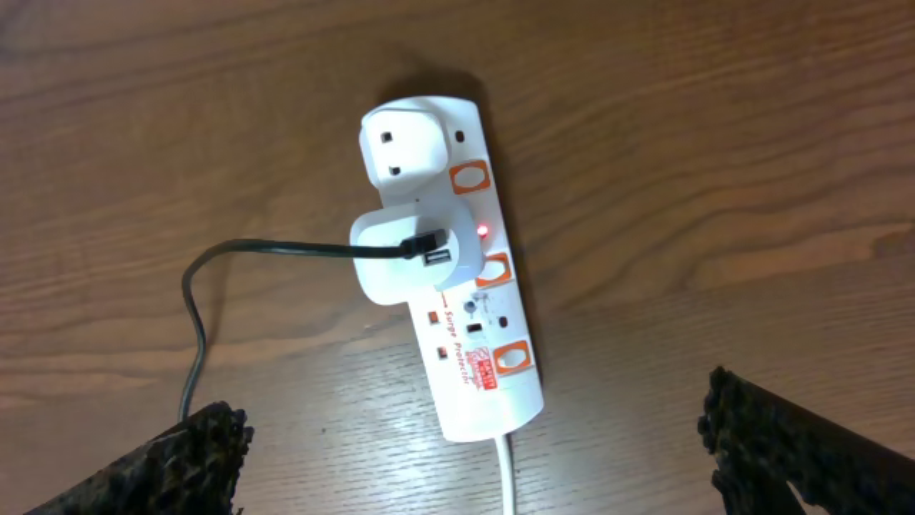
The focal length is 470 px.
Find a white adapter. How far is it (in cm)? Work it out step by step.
Pixel: (421, 136)
Edge pixels: (396, 100), (475, 439)
Size in the image = √((475 - 396)² + (439 - 100)²) = 348 px
Physical size ≈ 20.5 cm
Depth = focal length × physical size / size in the image = 470 × 20.5 / 348 = 27.7 cm
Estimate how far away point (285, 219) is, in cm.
30.4
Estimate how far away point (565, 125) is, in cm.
27.8
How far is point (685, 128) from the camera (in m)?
0.272
